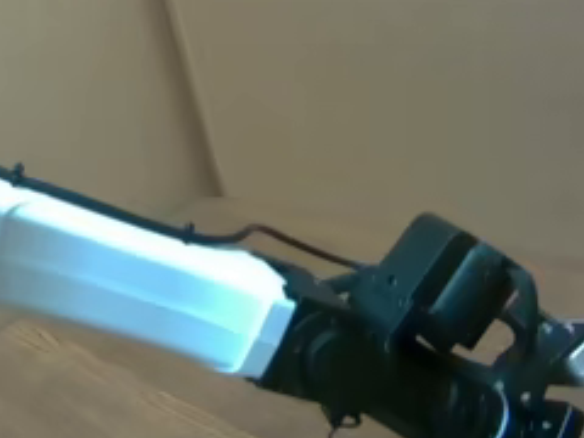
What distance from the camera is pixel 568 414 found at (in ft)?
1.64

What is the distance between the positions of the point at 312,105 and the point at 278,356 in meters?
0.67

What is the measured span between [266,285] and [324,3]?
24.29 inches

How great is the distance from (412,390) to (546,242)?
0.50 metres

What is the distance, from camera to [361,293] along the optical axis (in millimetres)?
502

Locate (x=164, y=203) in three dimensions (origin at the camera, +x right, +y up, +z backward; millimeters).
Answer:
(-211, 26, -1284)

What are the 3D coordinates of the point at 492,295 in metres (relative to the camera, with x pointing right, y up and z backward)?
(0.110, -0.043, -0.482)

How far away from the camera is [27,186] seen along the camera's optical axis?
1.231 ft

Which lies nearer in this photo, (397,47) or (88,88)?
(397,47)

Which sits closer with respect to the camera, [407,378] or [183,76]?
[407,378]

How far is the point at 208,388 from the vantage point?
0.86m

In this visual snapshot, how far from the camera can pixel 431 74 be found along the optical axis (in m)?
0.93

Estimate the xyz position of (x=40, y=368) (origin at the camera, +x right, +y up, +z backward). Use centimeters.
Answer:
(-31.9, -19.1, -96.7)

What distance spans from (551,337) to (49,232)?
336mm

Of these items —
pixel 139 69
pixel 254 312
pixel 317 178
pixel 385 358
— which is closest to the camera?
pixel 254 312

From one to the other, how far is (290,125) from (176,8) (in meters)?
0.25

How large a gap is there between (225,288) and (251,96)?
0.75 m

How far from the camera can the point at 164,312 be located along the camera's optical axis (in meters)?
0.40

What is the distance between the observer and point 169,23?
1220 mm

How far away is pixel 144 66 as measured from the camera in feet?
3.98

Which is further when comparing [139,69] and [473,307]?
[139,69]

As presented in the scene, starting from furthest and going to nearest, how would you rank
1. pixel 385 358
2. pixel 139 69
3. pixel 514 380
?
1. pixel 139 69
2. pixel 514 380
3. pixel 385 358

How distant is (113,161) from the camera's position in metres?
1.20
